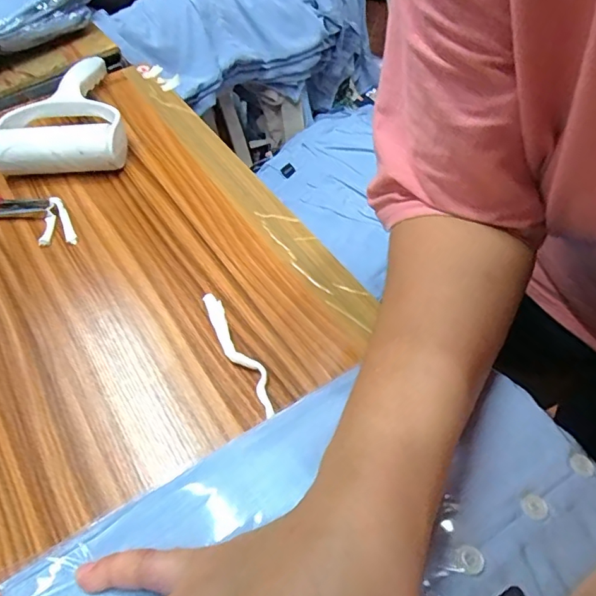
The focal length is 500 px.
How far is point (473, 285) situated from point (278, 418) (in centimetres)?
12.3

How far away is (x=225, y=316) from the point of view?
362 mm

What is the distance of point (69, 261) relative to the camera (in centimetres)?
39.6

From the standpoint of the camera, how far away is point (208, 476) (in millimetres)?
243

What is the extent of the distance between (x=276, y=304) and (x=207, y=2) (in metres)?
0.696

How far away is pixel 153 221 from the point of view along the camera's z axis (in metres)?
0.424

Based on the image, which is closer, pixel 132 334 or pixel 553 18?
pixel 553 18

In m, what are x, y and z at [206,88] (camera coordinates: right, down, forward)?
(-0.160, -0.367, 0.836)

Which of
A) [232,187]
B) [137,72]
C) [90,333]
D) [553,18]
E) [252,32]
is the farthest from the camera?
[252,32]

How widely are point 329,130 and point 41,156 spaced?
2.396 ft

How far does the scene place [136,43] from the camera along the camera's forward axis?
742mm

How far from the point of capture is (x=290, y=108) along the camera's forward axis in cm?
105.4

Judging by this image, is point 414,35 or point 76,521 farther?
point 76,521

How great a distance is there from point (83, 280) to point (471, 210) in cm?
28.9

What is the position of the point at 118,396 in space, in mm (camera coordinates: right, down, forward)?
(-120, 65, 332)

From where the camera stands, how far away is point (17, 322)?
362 mm

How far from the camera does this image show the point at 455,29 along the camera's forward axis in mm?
209

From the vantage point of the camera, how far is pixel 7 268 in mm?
391

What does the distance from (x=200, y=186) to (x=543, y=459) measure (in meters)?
0.341

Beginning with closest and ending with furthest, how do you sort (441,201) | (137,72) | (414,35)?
(414,35)
(441,201)
(137,72)

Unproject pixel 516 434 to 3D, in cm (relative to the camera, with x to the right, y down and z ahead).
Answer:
(10.4, 6.5, 25.0)

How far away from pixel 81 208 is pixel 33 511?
245 millimetres

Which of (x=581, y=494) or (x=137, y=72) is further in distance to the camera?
(x=137, y=72)
